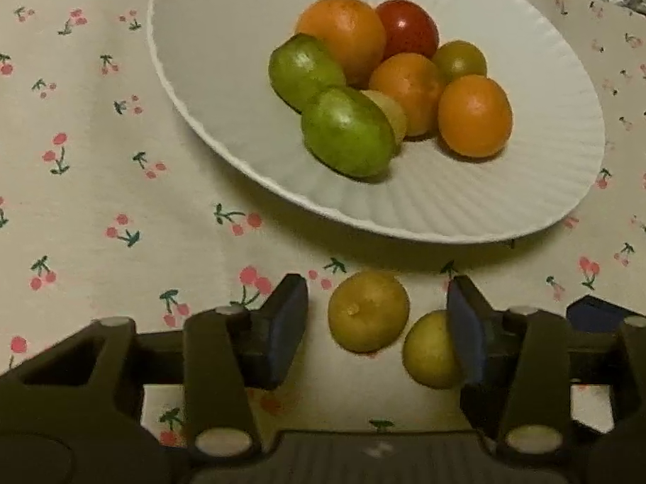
Would tapping the cherry-print cloth at (13, 180) from the left move it closer to the middle of the image?
Answer:
yes
If a gradient fades the image to black at its top edge, which of the yellow-green round fruit at (367, 314) or the green fruit at (300, 68) would be dimmed more?
Answer:
the green fruit
Which half of the photo could you skip when looking for the part of the cherry-print cloth at (13, 180), right or left?
Answer:
right
In image coordinates where y increases downward, which object has the smaller y value: the yellow-green round fruit at (367, 314) or the green fruit at (300, 68)?
Answer:
the green fruit
